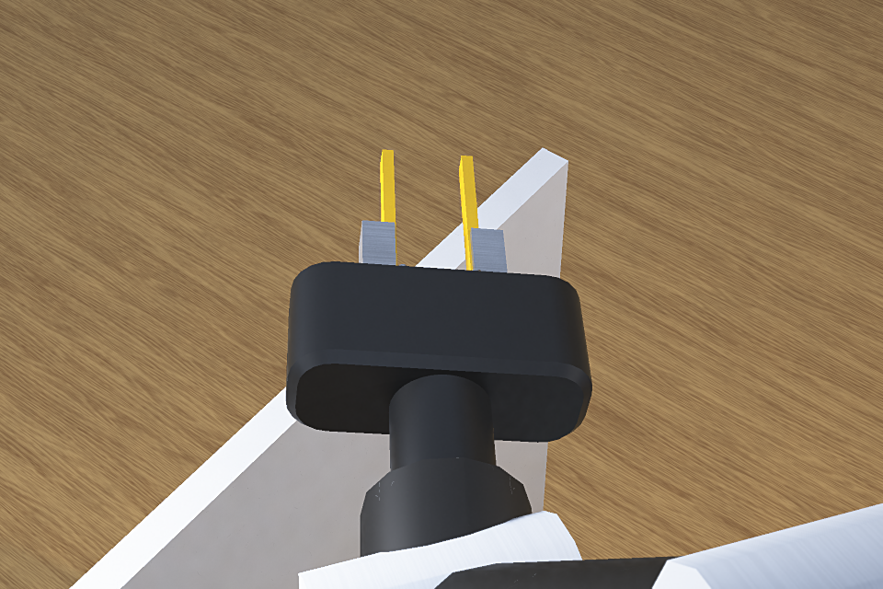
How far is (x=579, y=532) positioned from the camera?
71.68 inches

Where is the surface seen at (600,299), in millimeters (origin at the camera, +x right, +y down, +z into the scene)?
(208, 7, 2063)

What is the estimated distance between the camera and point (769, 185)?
220.4 centimetres

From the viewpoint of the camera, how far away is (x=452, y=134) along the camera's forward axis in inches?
89.72

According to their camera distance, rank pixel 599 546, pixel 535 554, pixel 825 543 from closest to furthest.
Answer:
pixel 825 543
pixel 535 554
pixel 599 546

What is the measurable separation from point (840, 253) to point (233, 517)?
56.59 inches

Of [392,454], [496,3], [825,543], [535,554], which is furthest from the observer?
[496,3]

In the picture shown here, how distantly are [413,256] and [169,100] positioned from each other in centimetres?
48.6

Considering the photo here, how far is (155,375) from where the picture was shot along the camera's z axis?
1.98m

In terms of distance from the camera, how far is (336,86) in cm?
235.3

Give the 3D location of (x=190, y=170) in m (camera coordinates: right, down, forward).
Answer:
(-0.356, -0.176, 2.232)

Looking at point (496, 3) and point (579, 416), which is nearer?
point (579, 416)

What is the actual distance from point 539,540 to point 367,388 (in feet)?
0.42

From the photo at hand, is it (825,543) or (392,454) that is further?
(392,454)

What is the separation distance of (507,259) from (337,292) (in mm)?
303

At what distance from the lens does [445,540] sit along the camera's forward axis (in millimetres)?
594

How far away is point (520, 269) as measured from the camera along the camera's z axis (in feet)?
3.30

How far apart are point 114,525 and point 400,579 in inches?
52.07

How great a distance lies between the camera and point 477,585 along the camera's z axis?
0.54 meters

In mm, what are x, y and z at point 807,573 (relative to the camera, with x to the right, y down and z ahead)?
(81, 62, 349)

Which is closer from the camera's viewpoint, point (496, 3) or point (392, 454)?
point (392, 454)

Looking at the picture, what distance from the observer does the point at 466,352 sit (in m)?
0.68

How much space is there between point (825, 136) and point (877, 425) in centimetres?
52.3
